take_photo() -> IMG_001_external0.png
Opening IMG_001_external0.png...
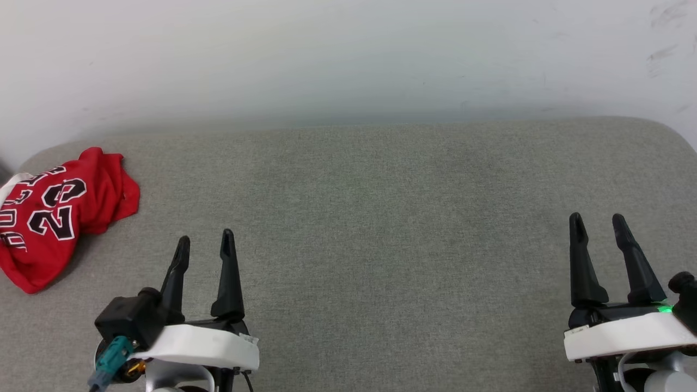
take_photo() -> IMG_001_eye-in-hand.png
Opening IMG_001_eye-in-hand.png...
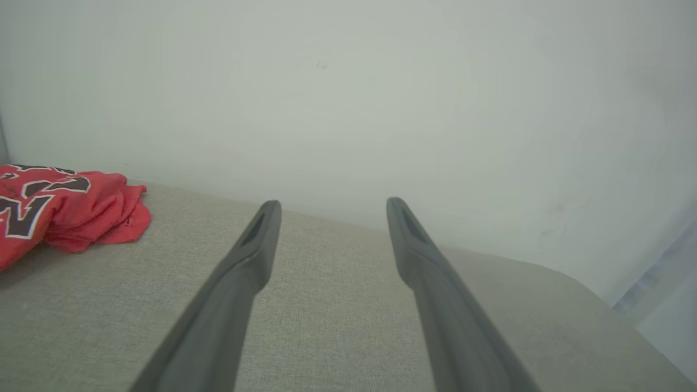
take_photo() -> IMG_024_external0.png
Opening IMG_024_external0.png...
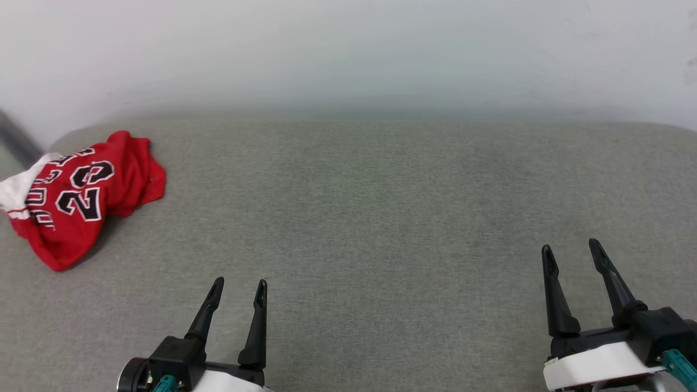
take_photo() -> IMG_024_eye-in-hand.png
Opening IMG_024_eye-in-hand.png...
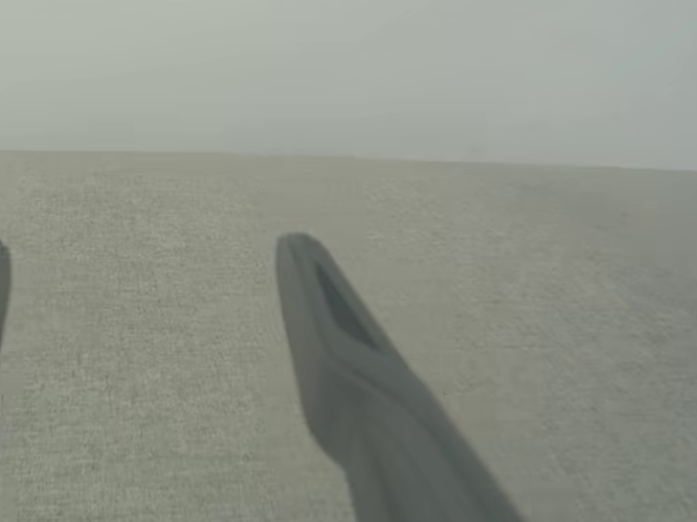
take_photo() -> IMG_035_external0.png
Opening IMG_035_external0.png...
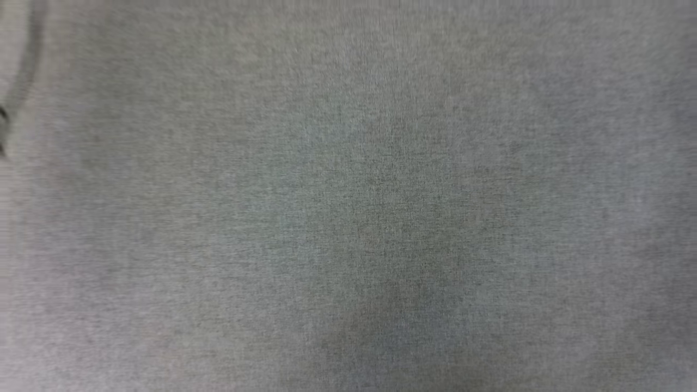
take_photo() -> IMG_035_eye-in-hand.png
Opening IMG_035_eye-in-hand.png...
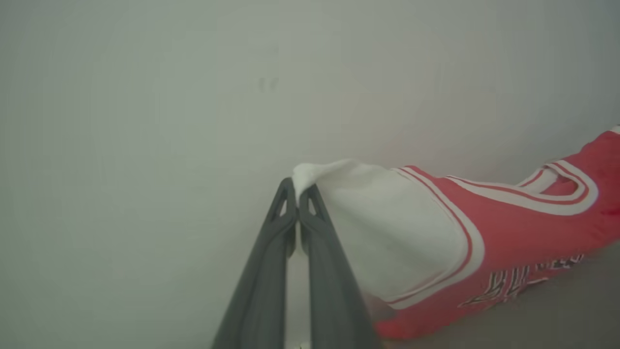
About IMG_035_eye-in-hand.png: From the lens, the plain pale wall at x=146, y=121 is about 9.3 in away.
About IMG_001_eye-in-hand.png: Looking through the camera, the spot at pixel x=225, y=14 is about 19.2 in away.
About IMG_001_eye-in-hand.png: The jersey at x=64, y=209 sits 9.6 in from the camera.
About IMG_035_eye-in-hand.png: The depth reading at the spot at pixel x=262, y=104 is 10.0 in.
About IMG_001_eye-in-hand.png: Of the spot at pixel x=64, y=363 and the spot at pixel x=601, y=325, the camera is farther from the spot at pixel x=601, y=325.
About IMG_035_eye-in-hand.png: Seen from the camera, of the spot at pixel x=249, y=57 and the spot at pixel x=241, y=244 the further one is the spot at pixel x=241, y=244.
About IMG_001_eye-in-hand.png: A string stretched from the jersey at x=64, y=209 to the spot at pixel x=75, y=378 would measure 6.1 in.
